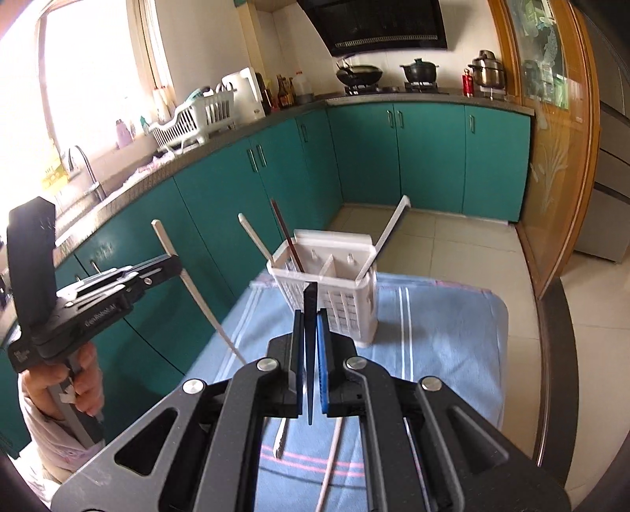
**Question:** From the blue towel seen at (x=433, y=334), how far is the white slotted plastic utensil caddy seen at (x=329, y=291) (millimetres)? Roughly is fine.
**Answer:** ~203 mm

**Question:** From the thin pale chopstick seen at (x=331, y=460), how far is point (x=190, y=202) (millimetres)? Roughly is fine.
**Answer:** ~752 mm

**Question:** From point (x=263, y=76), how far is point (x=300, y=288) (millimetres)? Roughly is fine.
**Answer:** ~1711 mm

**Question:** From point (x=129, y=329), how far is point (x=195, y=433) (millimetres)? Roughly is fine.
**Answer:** ~711 mm

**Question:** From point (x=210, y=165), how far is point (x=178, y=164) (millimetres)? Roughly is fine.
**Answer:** ~135 mm

